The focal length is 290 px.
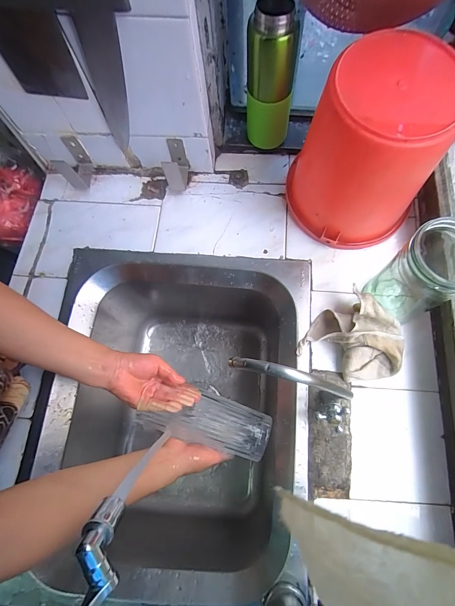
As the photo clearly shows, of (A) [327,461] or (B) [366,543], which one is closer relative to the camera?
(B) [366,543]

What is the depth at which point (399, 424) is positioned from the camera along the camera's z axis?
15.69 inches

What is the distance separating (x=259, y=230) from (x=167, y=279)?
180 mm

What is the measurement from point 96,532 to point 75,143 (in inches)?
22.05

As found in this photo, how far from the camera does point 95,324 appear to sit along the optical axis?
518mm

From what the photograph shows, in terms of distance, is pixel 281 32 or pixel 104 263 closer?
pixel 281 32

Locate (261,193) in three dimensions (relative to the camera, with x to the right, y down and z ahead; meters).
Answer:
(0.065, -0.196, 0.543)

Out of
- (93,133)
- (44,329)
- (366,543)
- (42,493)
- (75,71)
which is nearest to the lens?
(366,543)

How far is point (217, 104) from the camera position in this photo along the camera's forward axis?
0.496 m

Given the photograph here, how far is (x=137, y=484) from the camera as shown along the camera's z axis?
377mm

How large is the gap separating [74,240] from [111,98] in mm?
223

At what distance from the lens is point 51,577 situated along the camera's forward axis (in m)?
0.361

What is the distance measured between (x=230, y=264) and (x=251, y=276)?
0.133 ft

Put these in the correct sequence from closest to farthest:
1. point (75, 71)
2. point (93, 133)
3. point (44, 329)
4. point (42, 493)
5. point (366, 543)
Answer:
point (366, 543), point (42, 493), point (44, 329), point (75, 71), point (93, 133)

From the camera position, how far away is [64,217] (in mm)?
554

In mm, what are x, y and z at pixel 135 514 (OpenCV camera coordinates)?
(-170, 399, 532)

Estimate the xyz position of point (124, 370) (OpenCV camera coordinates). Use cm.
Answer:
(-14.2, 9.7, 41.5)

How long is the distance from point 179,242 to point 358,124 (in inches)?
12.15

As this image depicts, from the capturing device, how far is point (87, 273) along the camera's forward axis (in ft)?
1.651

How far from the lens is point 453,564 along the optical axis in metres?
0.120

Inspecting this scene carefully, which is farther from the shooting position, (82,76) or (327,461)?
(82,76)

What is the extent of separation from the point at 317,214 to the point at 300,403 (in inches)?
11.59

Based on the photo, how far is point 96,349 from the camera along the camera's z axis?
0.408 m
